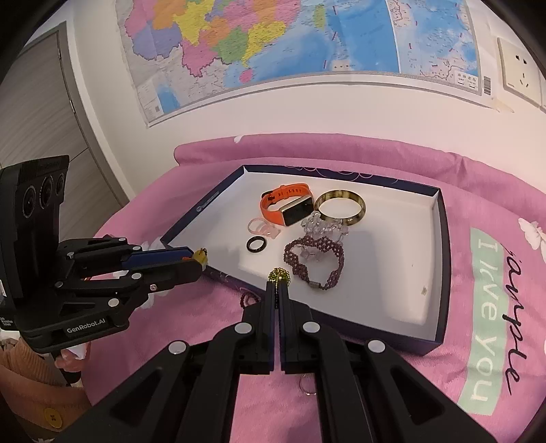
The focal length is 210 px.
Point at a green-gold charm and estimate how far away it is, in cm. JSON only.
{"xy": [279, 273], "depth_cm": 12.7}
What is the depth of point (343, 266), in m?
0.184
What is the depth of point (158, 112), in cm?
50.9
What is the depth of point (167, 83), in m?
0.407
